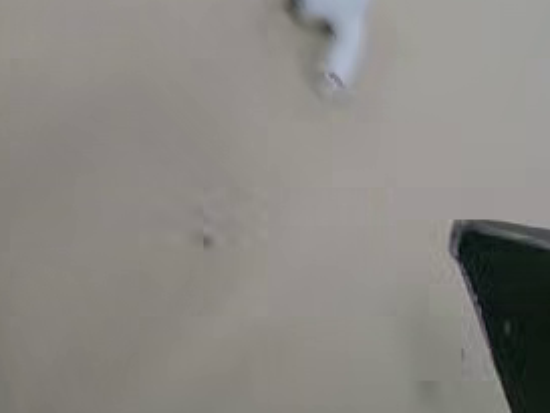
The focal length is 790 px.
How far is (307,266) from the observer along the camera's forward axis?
0.426 feet

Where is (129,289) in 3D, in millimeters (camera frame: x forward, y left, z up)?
(118, 22, -12)

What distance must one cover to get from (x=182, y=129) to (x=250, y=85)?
17 mm

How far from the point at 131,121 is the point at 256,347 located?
1.67 inches

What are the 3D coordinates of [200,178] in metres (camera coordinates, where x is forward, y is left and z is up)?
(0.131, 0.013, 0.005)

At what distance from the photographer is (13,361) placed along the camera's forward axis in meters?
0.107

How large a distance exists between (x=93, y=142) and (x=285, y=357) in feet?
0.149

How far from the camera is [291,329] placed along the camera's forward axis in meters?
0.123

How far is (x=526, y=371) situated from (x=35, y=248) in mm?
68

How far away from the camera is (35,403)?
105mm

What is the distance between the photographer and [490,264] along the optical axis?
0.337 feet

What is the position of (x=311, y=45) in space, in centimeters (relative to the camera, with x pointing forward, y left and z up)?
(15.3, -0.7, 3.1)

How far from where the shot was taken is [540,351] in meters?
0.092

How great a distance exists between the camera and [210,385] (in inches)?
4.55

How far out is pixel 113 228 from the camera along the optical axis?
12.2cm

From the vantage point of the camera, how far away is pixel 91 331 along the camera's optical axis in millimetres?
113
